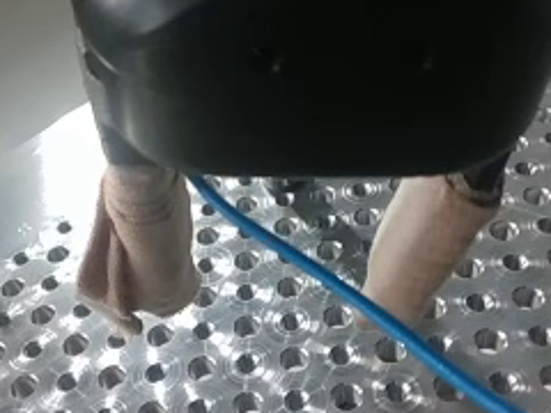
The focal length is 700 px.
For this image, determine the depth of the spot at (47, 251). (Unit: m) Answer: 0.26
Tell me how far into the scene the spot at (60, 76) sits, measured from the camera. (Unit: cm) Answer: 174
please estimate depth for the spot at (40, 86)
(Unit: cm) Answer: 172
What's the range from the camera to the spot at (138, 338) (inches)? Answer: 9
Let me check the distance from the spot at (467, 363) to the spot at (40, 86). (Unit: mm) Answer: 1680
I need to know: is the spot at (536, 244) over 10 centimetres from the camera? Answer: Yes
